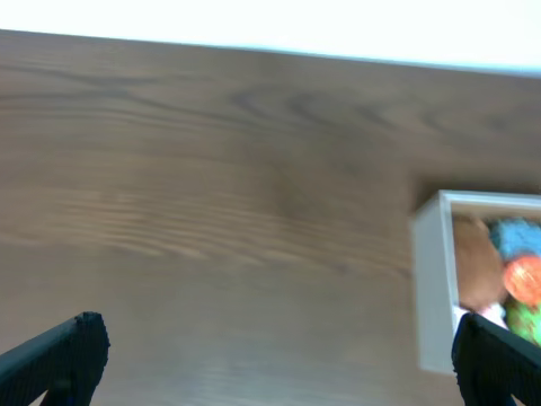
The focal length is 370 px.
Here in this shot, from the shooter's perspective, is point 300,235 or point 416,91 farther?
point 416,91

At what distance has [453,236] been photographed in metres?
0.407

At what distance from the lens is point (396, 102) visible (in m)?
0.569

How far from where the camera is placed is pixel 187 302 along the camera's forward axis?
46.2 cm

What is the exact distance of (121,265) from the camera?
0.479 m

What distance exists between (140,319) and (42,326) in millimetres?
121

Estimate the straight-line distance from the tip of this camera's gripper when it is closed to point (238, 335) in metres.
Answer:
0.378

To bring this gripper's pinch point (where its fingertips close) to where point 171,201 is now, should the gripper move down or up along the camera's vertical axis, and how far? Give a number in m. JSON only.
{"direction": "up", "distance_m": 0.036}

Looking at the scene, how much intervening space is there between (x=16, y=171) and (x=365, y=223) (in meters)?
0.503

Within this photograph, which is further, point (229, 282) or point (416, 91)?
point (416, 91)

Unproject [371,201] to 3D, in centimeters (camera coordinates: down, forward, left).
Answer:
(-0.2, 51.1, -14.1)

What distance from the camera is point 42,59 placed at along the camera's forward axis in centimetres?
59.7

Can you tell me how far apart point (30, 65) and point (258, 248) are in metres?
0.481

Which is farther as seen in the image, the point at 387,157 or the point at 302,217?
the point at 387,157

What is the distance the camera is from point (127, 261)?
48.1 cm

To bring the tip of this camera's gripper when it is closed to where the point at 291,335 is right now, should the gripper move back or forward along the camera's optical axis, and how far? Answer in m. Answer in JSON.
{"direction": "forward", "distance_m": 0.354}

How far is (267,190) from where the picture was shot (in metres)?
0.517

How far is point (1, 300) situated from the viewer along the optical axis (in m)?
0.463

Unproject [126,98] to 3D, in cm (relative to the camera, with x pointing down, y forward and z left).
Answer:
(-16.2, 57.0, 22.4)

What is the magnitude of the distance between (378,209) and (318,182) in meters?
0.091

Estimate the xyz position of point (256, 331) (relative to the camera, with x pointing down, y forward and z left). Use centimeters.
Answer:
(15.8, 45.1, 1.7)

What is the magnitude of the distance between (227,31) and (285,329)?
45.4 cm

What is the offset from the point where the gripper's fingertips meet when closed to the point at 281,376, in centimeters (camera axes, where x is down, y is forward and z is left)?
(17.2, 33.8, -1.3)

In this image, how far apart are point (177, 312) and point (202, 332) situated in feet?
0.130

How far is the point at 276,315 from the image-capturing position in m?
0.457
